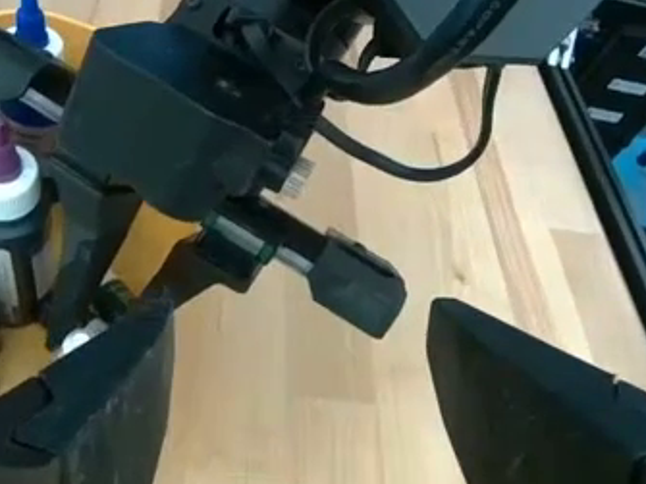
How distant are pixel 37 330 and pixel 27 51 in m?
0.135

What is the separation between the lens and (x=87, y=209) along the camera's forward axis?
8.37 inches

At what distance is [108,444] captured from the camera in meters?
0.070

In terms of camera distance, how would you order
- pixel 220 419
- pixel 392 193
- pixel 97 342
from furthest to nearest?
1. pixel 392 193
2. pixel 220 419
3. pixel 97 342

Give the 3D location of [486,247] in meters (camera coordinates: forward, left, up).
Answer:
(0.417, -0.103, -0.003)

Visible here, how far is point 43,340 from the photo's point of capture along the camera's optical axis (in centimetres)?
27.9

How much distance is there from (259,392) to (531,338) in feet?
0.751

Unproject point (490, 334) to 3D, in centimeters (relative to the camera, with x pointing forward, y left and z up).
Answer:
(9.3, -2.3, -1.3)

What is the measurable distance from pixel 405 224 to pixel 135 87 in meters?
0.273

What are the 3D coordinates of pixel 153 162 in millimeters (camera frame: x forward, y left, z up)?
(159, 45, 21)

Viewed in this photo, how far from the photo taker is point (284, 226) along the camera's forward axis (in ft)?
0.699

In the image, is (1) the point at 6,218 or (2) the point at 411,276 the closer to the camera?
(1) the point at 6,218

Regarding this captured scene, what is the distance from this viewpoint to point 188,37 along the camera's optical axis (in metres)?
0.180

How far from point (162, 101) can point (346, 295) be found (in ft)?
0.298

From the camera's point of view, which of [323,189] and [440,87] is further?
[440,87]

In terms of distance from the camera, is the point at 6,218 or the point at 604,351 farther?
the point at 604,351

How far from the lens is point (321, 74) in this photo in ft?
0.597

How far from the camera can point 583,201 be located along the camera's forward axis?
0.478 metres

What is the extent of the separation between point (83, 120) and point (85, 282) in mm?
85

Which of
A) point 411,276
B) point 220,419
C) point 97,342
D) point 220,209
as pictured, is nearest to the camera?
point 97,342

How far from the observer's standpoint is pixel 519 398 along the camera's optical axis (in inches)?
3.17

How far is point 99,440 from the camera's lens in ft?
0.217
